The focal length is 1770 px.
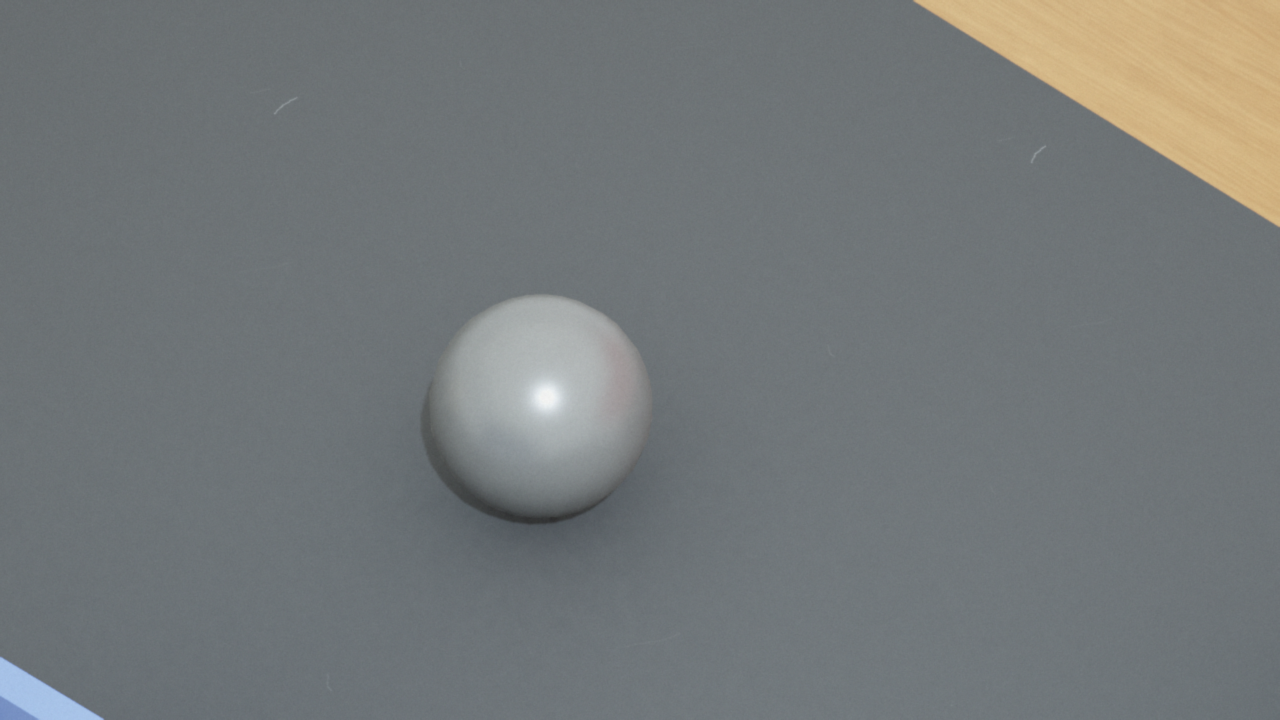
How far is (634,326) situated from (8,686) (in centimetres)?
22.9

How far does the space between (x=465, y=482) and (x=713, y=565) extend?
0.221ft

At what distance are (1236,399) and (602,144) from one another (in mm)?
209

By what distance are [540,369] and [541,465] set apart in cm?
2.3

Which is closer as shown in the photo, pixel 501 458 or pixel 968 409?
pixel 501 458

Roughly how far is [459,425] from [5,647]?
4.82 inches

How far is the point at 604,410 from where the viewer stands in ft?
1.406

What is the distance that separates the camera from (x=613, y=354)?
435 millimetres

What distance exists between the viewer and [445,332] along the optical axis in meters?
0.508

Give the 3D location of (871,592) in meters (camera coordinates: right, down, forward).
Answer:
(0.059, 0.059, 0.450)

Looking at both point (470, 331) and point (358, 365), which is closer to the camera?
point (470, 331)

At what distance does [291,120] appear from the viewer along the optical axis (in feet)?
1.875

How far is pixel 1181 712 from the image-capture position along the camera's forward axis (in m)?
0.428

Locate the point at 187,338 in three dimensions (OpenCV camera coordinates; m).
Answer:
(-0.128, -0.006, 0.503)

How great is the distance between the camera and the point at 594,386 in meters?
0.428

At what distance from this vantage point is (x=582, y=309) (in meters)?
0.442

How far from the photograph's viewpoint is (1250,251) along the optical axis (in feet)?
1.782

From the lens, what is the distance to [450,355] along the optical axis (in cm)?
43.9

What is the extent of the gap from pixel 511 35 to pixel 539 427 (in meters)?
0.224

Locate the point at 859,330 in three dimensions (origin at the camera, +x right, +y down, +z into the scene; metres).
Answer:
(0.064, -0.009, 0.514)

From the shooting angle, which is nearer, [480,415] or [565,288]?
[480,415]
